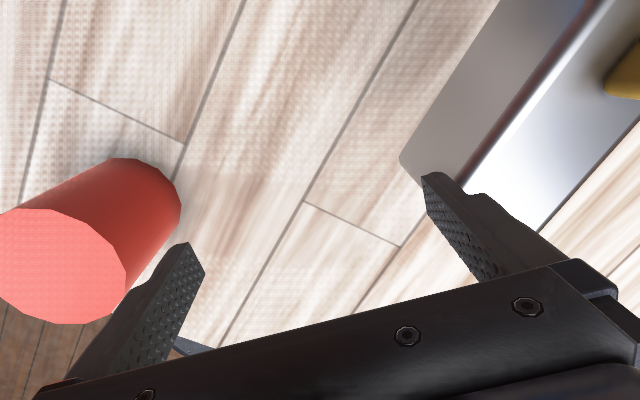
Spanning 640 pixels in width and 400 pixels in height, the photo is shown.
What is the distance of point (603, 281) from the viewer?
69mm

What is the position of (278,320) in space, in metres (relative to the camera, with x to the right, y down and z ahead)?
(-0.057, 0.166, 0.456)

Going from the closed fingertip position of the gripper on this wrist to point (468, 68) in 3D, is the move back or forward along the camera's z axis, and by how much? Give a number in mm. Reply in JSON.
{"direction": "forward", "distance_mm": 43}

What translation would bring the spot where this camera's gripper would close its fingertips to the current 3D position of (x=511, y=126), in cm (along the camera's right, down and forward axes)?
(9.2, -4.6, -0.8)

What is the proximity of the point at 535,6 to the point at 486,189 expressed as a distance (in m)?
0.094

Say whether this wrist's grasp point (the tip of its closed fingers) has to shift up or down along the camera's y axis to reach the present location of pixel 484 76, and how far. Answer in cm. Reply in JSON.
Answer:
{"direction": "up", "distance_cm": 7.9}

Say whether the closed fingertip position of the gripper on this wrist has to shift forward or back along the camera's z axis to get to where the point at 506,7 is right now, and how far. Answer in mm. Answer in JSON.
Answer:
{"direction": "forward", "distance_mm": 34}

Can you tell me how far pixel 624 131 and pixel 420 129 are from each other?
0.102 meters

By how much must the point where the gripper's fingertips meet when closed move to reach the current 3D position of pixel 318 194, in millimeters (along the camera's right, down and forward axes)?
(4, -19, 228)

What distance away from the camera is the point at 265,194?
38.1 centimetres

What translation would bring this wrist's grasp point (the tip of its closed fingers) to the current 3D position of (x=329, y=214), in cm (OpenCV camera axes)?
(1.7, 0.4, 23.9)

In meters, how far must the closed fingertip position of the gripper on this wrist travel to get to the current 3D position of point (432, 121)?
0.115

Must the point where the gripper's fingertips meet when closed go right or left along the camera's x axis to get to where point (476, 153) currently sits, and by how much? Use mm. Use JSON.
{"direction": "right", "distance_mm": 80}

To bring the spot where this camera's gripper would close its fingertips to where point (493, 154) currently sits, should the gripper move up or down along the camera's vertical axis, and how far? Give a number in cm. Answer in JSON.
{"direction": "up", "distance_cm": 3.4}

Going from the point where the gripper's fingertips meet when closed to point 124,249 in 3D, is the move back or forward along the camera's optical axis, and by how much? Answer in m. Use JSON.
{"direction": "forward", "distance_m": 0.110}

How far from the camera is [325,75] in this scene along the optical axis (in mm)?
332

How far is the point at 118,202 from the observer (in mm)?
283

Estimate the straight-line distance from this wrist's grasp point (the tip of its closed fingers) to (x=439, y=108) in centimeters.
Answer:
12.2

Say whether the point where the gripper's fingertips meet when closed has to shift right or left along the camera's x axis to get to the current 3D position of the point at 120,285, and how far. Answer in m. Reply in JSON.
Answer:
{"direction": "left", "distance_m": 0.155}

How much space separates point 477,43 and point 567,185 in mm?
101
